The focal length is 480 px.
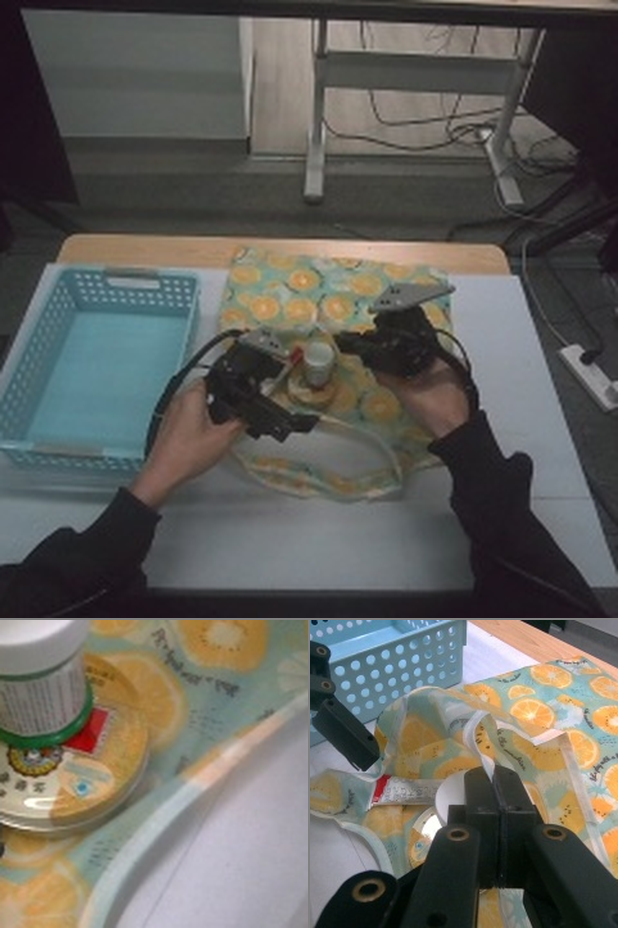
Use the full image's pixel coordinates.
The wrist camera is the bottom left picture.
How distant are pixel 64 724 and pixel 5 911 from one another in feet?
0.210

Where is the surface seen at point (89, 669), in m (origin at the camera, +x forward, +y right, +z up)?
(0.186, -0.024, 0.040)

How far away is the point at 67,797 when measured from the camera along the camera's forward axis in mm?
161

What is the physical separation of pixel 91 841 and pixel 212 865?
0.047 m

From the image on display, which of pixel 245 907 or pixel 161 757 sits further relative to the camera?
pixel 161 757

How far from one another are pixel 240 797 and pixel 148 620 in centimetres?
9.5

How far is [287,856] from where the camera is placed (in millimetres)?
182

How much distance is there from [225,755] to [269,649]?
7.6 cm

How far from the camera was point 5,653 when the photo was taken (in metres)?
0.123

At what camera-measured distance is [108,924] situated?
0.532 ft

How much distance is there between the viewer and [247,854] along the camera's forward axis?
0.181 metres

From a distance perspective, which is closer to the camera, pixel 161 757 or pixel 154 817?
pixel 154 817

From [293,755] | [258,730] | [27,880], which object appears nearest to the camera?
[27,880]

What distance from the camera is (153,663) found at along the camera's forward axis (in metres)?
0.216

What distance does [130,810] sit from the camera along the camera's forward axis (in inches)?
6.61

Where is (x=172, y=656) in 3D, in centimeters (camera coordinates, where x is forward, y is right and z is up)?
(21.9, 0.9, 5.3)

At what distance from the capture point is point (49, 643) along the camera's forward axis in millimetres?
124
